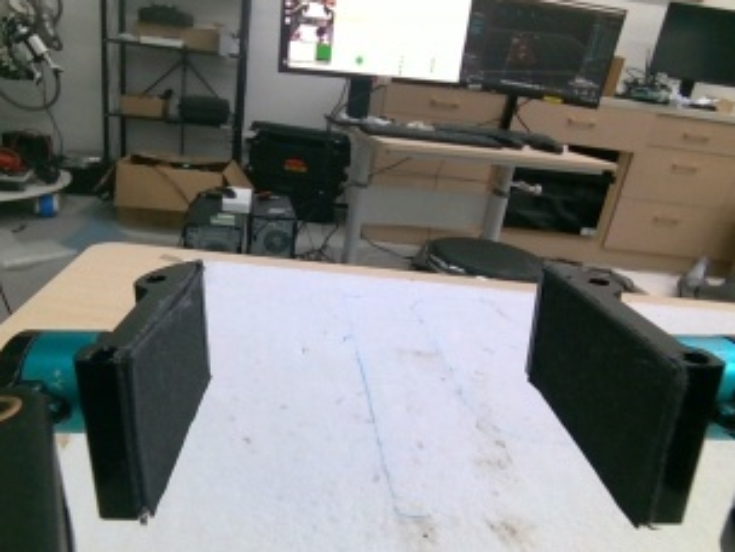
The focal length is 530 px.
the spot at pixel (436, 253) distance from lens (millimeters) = 1340
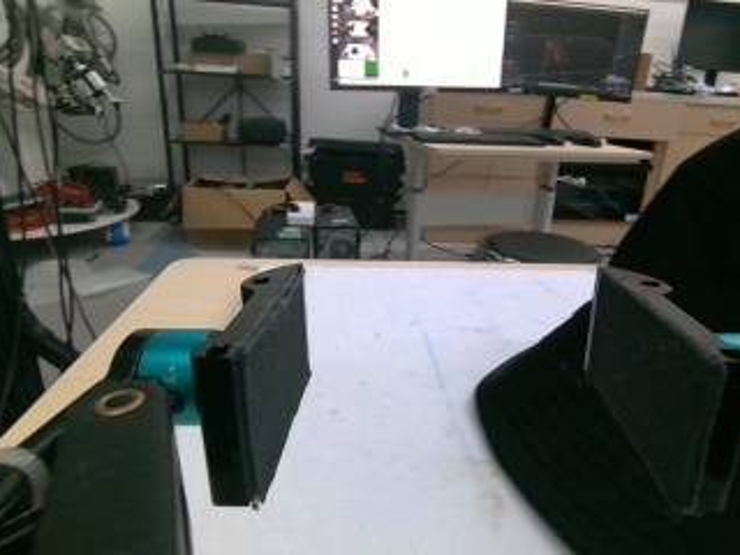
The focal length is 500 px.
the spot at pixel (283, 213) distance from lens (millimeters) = 1753
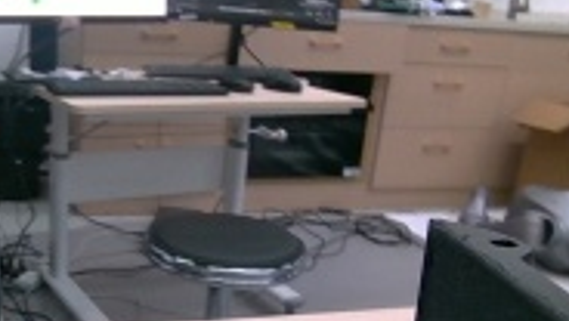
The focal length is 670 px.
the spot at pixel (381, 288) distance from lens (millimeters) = 2268
